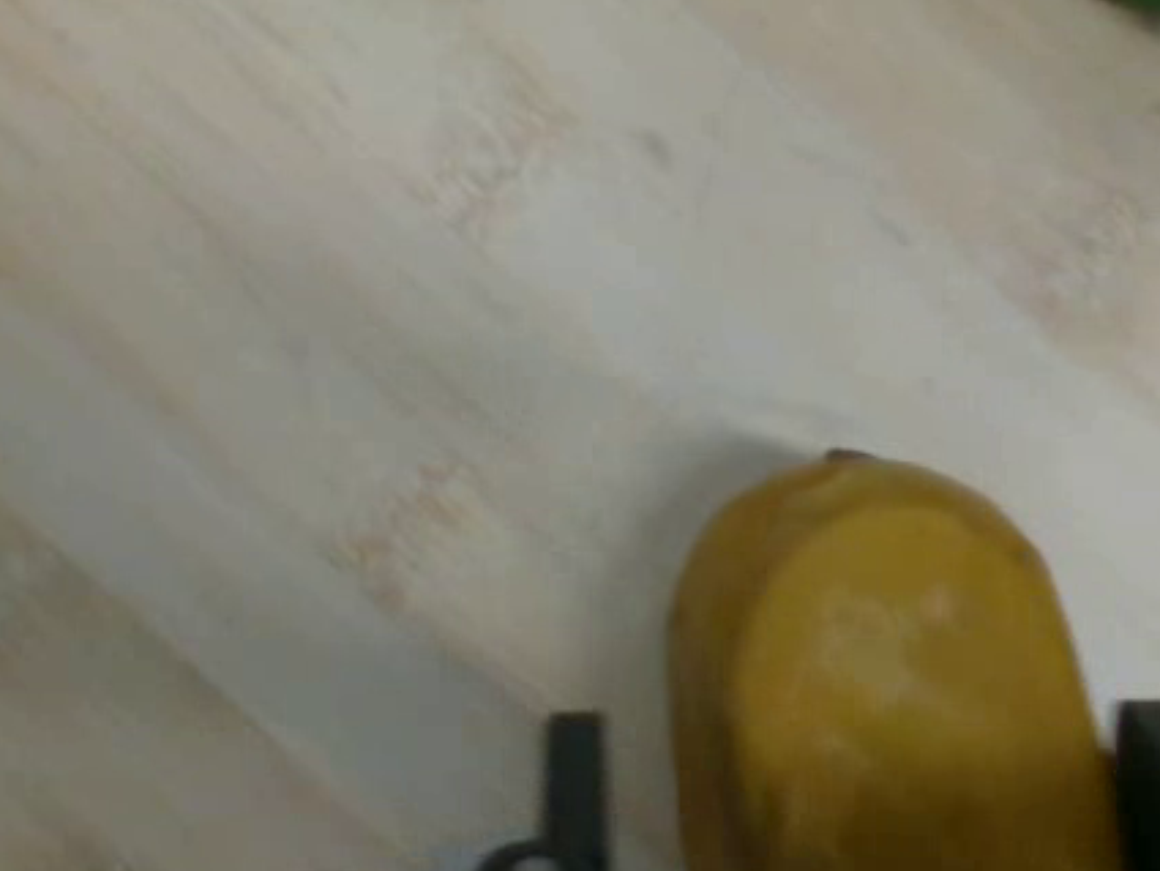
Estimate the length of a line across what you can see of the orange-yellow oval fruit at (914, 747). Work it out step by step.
Real span ≈ 5.1 cm
Endpoints: (674, 770), (1095, 730)
Apparent span = √((1095 − 674)² + (770 − 730)²) = 423 px
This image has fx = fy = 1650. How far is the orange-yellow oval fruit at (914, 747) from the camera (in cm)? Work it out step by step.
Depth = focal length × real span / apparent span = 1650 × 5.1 / 423 = 19.9 cm
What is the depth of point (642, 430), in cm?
23.3
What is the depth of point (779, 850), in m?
0.181
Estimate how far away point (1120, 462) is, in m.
0.238
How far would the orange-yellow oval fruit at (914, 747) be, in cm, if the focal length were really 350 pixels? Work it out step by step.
Depth = focal length × real span / apparent span = 350 × 5.1 / 423 = 4.2 cm
